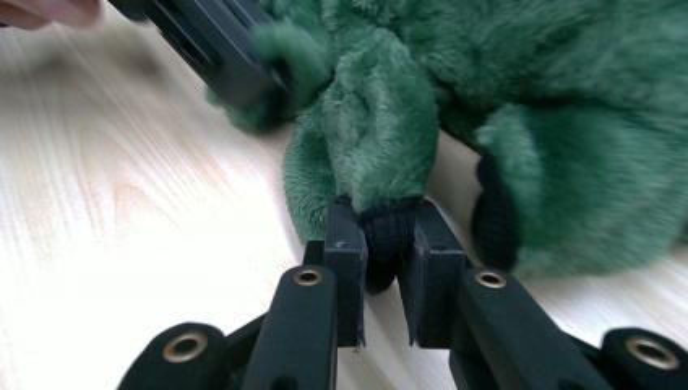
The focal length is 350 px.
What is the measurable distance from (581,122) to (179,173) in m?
0.141

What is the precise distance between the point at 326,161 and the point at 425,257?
0.145 feet

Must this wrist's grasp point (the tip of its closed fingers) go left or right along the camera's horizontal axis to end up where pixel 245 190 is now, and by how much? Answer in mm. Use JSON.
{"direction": "left", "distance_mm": 48}

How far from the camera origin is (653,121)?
82mm

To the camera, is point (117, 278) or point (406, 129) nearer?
point (406, 129)

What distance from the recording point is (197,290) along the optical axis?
12.1cm

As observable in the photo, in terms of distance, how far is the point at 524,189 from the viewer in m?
0.090

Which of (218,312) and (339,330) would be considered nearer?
(339,330)

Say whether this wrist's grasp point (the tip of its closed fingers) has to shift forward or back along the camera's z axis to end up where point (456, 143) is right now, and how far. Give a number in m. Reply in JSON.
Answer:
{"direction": "forward", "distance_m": 0.033}

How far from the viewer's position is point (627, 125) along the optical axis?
0.274 ft

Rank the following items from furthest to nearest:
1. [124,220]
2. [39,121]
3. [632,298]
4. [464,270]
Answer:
[39,121] > [124,220] > [632,298] > [464,270]

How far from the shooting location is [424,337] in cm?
7.4

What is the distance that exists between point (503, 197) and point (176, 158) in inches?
5.08

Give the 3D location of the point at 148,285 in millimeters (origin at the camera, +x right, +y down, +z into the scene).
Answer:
(-68, 32, 123)

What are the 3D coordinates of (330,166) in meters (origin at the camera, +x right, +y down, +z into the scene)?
(-0.004, -0.008, 0.100)

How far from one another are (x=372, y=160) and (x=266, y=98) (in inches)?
2.55

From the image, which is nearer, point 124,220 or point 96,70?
point 124,220

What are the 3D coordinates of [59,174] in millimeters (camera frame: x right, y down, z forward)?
(-122, -9, 150)

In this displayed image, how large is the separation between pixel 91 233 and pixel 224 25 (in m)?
0.093

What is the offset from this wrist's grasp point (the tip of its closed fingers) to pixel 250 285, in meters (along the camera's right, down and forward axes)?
(-0.041, 0.024, 0.008)

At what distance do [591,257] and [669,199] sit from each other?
0.069 feet

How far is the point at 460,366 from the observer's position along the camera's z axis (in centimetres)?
6.8

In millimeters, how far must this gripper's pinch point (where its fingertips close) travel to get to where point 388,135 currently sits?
38

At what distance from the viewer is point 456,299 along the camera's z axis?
7.2 cm

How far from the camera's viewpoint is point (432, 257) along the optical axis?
0.069 meters

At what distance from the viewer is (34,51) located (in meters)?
0.197

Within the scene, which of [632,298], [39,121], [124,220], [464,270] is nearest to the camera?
[464,270]
